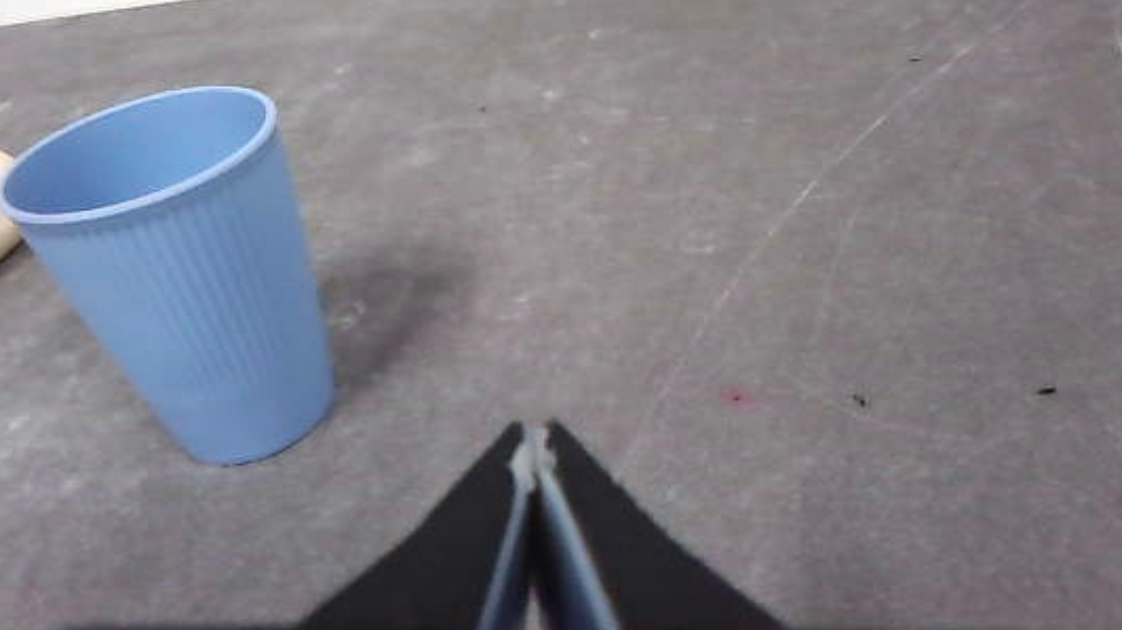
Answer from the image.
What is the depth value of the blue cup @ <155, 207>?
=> 25.4 centimetres.
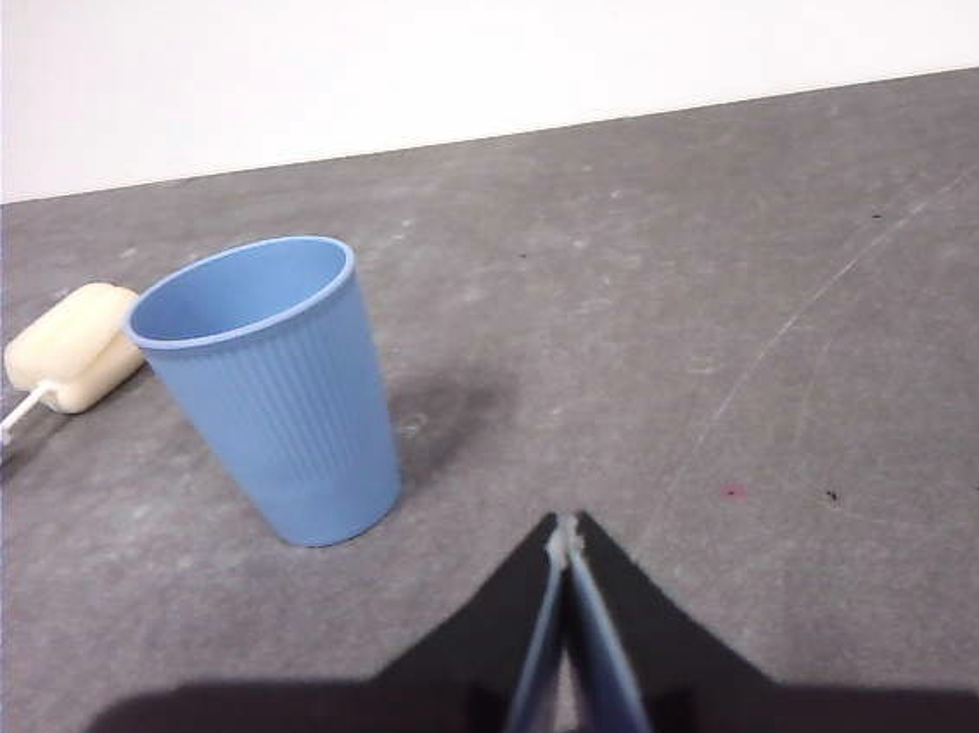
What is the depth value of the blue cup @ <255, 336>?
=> 25.4 centimetres.
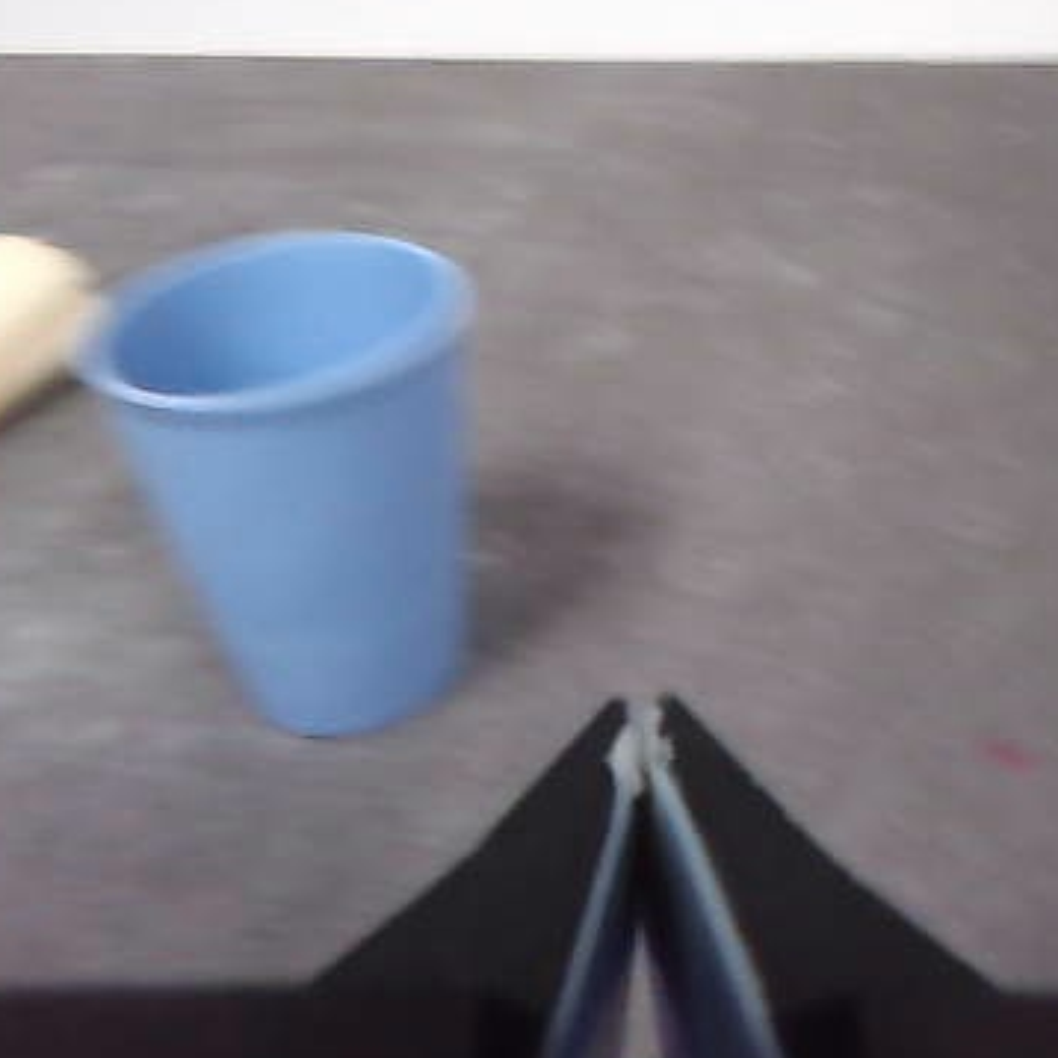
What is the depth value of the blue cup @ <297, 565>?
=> 29.4 centimetres.
